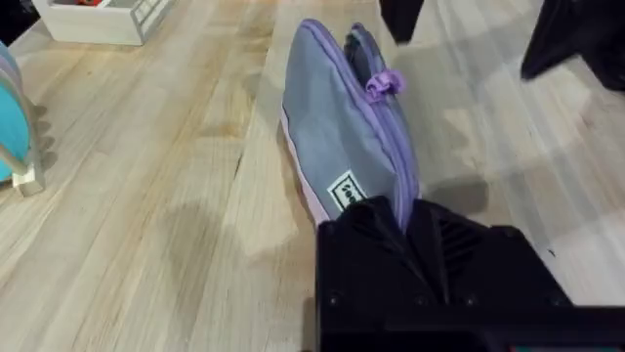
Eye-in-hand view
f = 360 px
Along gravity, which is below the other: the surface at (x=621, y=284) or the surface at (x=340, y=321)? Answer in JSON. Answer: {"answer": "surface at (x=621, y=284)"}
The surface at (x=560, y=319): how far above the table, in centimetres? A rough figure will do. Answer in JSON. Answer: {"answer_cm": 16}
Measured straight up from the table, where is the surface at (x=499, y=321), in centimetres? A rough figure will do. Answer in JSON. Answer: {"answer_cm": 16}
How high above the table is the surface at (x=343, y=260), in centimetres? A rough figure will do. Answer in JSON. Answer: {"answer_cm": 14}
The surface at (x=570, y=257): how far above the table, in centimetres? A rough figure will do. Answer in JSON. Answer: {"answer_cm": 0}
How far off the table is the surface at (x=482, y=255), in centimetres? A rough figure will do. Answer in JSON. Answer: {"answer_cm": 15}
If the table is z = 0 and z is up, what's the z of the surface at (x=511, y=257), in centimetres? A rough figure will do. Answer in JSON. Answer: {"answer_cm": 15}
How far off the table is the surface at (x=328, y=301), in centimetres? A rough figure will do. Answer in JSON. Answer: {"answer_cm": 15}
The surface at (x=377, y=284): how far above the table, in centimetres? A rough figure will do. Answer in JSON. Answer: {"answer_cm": 15}
